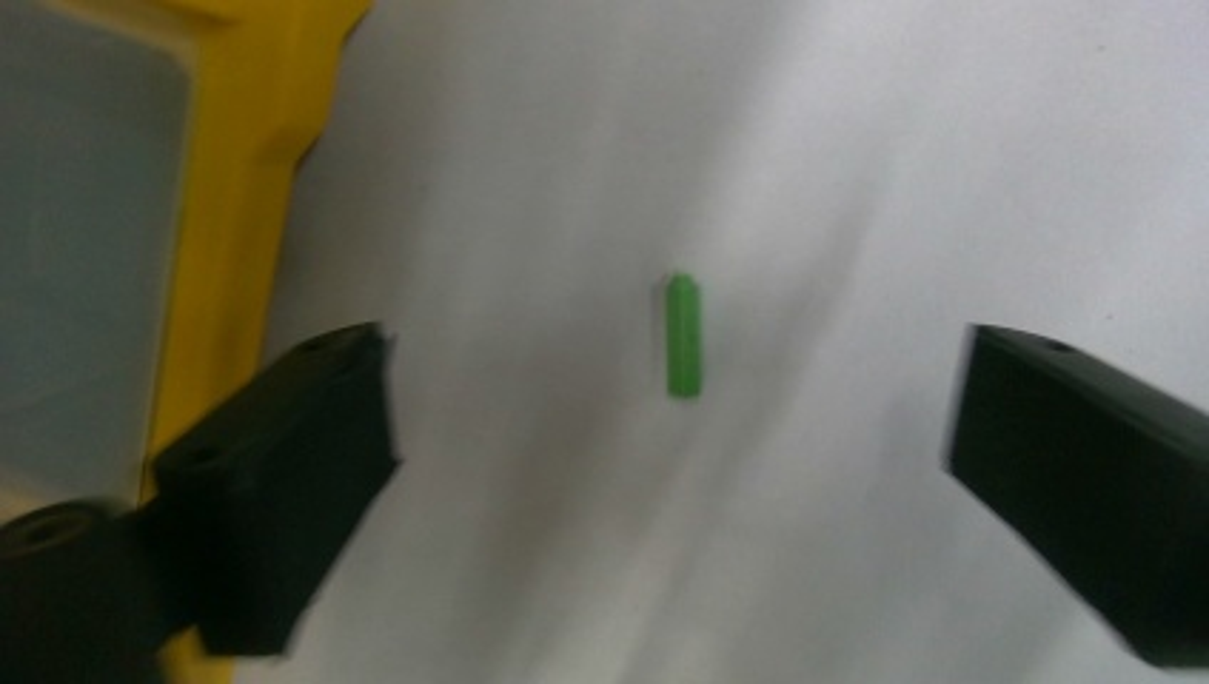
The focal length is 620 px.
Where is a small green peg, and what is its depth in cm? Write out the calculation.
Location: (682, 337)
Edges: (684, 275), (684, 397)
Apparent span = 397 - 275 = 122 px
Actual span: about 2.6 cm
Depth = focal length * actual span / apparent span = 620 * 2.6 / 122 = 13.2 cm
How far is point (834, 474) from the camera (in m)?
0.135
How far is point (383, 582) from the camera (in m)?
0.161
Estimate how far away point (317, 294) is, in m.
0.142
